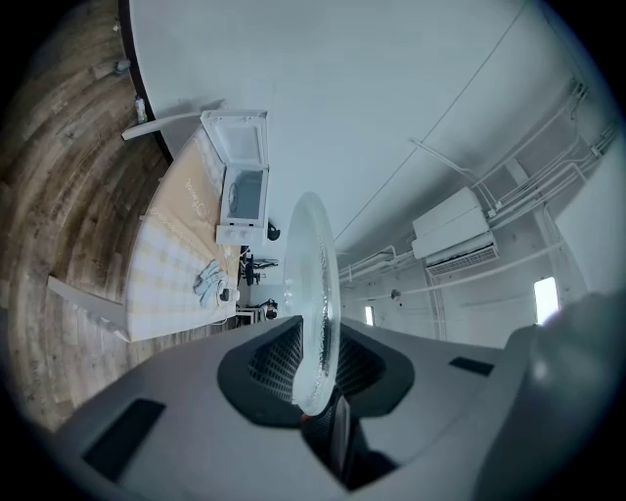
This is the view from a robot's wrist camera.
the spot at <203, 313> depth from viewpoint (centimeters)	54
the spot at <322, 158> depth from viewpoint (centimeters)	110
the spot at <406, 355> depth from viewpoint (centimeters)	5
